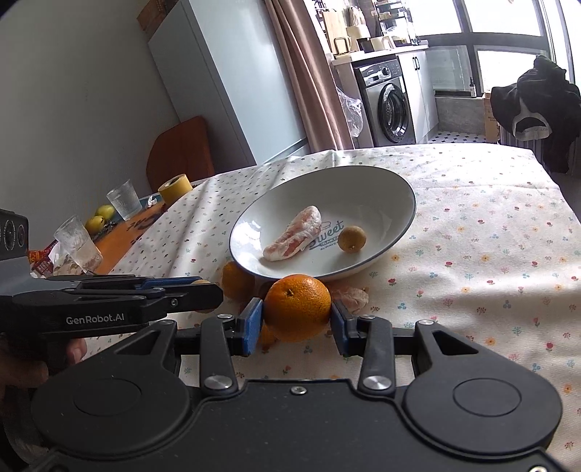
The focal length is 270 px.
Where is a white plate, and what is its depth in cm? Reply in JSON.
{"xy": [409, 214], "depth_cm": 23.6}
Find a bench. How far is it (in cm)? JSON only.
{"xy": [490, 232], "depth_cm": 22.4}
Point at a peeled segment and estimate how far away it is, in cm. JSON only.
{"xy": [350, 295], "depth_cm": 21.2}
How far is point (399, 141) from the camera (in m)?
1.80
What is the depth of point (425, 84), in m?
2.01
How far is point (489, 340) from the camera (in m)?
0.15
